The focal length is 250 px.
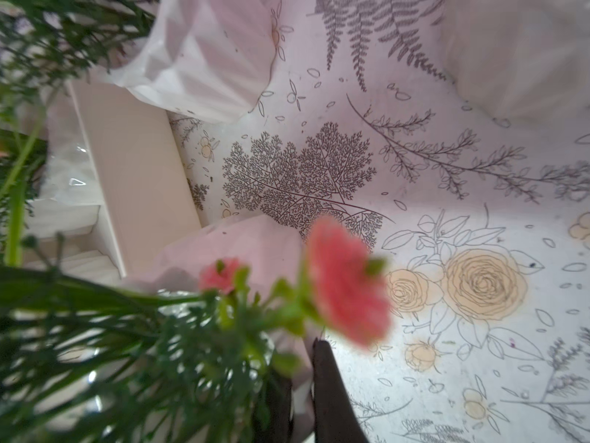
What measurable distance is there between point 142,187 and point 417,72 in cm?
18.8

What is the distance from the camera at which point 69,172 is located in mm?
171

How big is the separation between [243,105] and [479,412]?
9.31 inches

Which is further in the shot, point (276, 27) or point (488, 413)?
point (276, 27)

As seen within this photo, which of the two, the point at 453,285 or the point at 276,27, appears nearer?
the point at 453,285

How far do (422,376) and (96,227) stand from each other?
0.350m

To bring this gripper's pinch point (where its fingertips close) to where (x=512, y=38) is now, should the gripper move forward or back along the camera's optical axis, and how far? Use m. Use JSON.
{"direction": "back", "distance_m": 0.019}

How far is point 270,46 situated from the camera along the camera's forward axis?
16.9 cm

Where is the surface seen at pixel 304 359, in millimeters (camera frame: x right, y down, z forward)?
(4, 45, 88)

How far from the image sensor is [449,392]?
0.152 metres

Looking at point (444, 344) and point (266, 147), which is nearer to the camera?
point (444, 344)

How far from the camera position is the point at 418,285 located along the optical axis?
0.152 metres

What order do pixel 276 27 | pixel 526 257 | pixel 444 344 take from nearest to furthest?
pixel 526 257
pixel 444 344
pixel 276 27

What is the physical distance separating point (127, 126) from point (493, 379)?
27.8 cm

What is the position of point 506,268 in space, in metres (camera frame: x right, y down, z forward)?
(0.115, 0.024, 0.132)

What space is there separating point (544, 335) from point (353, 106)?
0.519 ft

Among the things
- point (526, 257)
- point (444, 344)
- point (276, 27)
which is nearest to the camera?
point (526, 257)

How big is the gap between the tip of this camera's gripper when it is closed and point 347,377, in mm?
108

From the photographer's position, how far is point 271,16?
17.3 cm

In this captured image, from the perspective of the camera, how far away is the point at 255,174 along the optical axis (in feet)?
0.637

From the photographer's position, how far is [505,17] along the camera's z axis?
0.074 m

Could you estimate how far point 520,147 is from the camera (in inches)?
4.87

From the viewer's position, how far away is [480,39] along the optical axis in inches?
3.48

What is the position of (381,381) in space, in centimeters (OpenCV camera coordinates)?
(6.0, 10.2, 17.0)

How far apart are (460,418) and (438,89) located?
183mm

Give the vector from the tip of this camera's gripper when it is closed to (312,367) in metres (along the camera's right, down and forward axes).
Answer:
(0.003, -0.002, -0.009)

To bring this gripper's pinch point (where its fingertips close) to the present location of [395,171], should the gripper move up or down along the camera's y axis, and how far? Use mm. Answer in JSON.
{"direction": "up", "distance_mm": 78}
